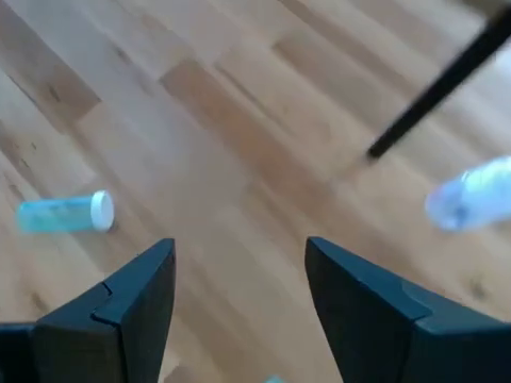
Answer false or true: the bottle located at (491, 195) is to the left of the white cap located at (101, 200).
false

If this image were displayed normally, would the bottle located at (491, 195) show up on the left or right half?
right

In the camera's view, shifting the gripper which way, left or right, would narrow the sideways gap to the white cap located at (101, 200)?
left

